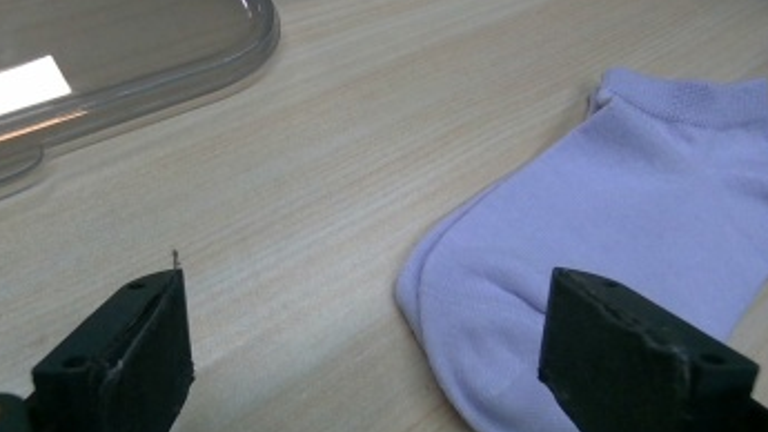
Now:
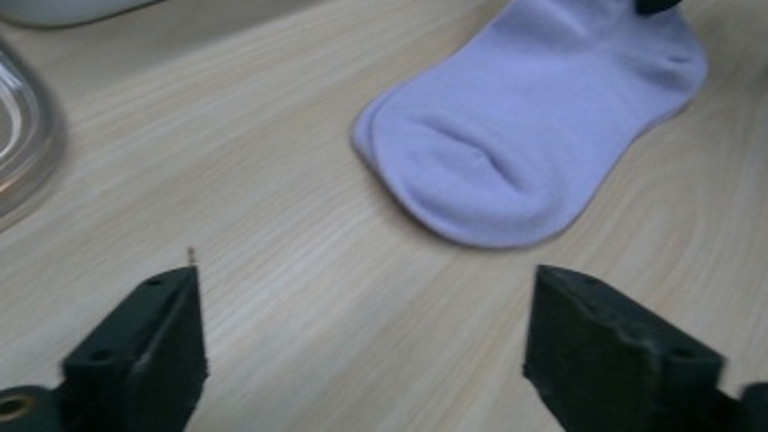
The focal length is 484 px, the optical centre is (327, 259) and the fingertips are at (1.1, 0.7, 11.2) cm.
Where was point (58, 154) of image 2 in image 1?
[274, 45]
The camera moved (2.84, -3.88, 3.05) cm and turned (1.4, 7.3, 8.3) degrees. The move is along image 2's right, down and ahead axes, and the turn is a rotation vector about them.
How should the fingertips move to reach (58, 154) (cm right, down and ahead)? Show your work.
Match in image 1: (274, 45)
Lens distortion: small
With the camera's turn undone = (274, 45) rotated by (-1.4, -7.3, -8.3) degrees = (181, 68)
Shift in x = 181 - 58 = 123 px
Pixels from centre = 181 - 327 = -146 px
Depth = (focal length × move right - pixels from centre × move ahead) / shift = (484 × 2.84 - (-146) × 3.05) / 123 = (1374.56 - (-445.3)) / 123 = 1819.86 / 123 = 14.8 cm
Right of the camera = (x - centre x) × depth / focal length = (58 - 327) × 14.8 / 484 = -8.2 cm
Down from the camera = (y - centre y) × depth / focal length = (154 - 259) × 14.8 / 484 = -3.2 cm
Offset = (right, down, depth) - fingertips = (-8.2, -3.2, 14.8) - (1.1, 0.7, 11.2) = (-9.3, -3.9, 3.6) cm
Would the fingertips close on that exact spot? no
